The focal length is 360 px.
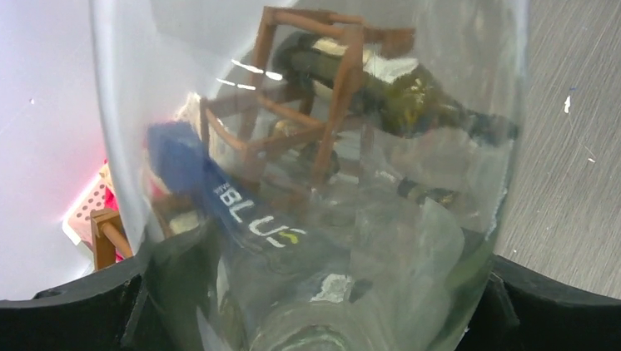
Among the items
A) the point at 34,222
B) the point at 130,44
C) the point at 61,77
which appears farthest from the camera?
the point at 34,222

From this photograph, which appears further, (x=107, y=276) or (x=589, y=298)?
(x=107, y=276)

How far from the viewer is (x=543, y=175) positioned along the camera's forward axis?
18.22 inches

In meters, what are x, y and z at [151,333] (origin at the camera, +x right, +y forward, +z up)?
(-0.040, 0.091, -0.040)

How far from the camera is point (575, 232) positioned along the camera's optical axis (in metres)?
0.42

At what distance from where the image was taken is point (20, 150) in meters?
0.53

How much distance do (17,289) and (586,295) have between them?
2.522ft

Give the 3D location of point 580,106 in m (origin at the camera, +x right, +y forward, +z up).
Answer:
(0.378, 0.485, 0.096)

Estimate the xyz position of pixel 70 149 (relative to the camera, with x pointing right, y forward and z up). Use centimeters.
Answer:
(-37.8, 57.8, 4.1)

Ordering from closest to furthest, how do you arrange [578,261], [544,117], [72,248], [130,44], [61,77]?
1. [130,44]
2. [578,261]
3. [544,117]
4. [61,77]
5. [72,248]

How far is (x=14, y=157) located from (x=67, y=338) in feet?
1.98

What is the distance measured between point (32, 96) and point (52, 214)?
194mm

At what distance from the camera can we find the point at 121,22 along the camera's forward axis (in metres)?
0.38

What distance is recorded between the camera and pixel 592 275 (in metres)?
0.40

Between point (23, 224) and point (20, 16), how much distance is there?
1.001ft

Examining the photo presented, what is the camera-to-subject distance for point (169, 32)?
1.181ft

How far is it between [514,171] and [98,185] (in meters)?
0.66

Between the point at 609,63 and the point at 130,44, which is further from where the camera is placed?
the point at 609,63

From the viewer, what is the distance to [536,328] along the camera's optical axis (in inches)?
2.48

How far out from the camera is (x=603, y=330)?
0.156ft

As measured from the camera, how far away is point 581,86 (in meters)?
0.50

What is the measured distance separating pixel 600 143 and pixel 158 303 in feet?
1.84

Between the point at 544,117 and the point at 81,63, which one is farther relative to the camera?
the point at 81,63
